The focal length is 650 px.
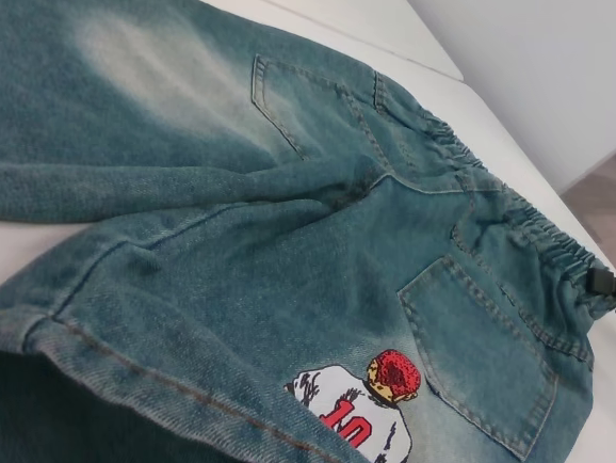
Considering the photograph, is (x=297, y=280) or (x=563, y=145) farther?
(x=563, y=145)

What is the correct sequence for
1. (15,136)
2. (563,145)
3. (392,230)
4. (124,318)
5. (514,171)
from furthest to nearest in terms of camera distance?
(563,145)
(514,171)
(392,230)
(15,136)
(124,318)

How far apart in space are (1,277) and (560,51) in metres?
0.867

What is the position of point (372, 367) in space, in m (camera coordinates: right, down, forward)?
(0.031, 0.066, 0.317)

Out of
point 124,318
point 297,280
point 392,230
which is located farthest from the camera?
point 392,230

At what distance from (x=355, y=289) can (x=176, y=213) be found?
118 millimetres

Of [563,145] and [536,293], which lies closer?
[536,293]

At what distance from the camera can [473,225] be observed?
20.99 inches

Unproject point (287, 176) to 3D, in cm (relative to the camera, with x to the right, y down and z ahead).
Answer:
(-1.1, -2.8, 33.4)

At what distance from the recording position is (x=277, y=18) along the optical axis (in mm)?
564

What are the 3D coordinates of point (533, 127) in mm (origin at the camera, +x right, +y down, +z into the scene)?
(322, -149, 936)

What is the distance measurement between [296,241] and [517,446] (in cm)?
17.9

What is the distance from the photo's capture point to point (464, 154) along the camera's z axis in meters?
0.612

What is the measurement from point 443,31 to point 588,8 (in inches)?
8.17

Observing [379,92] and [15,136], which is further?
[379,92]

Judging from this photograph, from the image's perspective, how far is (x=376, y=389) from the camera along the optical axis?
0.308 meters

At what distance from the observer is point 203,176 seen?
29.5 cm

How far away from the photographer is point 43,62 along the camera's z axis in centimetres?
30.4

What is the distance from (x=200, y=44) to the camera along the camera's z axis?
1.366ft

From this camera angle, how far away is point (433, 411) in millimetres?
339

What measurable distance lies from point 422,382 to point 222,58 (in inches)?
9.49

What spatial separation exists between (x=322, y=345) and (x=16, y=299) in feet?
0.478

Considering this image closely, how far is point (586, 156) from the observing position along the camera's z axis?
89.7 centimetres
